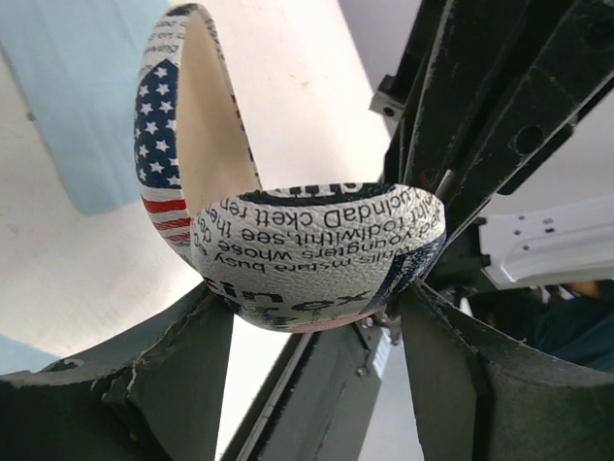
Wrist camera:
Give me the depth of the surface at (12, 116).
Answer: ~21.4 centimetres
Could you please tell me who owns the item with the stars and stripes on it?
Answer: Sorry, the photo can't show that.
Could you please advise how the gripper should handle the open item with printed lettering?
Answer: Hold it gently, without crushing it.
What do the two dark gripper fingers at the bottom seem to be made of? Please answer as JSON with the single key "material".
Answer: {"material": "plastic or rubber"}
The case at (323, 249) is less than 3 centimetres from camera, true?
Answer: no
